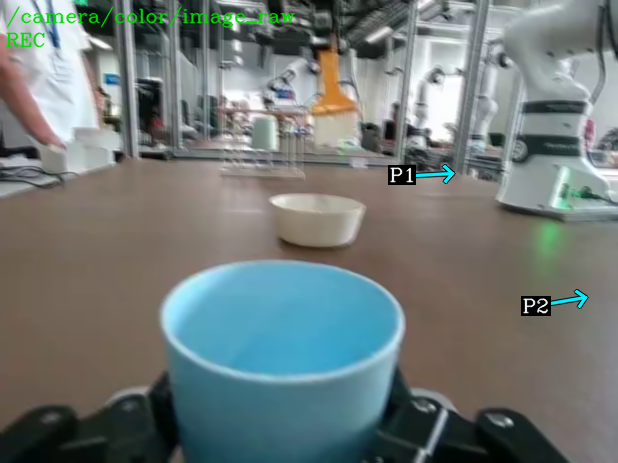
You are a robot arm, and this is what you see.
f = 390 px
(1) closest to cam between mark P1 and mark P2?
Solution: mark P2
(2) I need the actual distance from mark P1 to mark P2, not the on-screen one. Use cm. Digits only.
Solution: 114.5
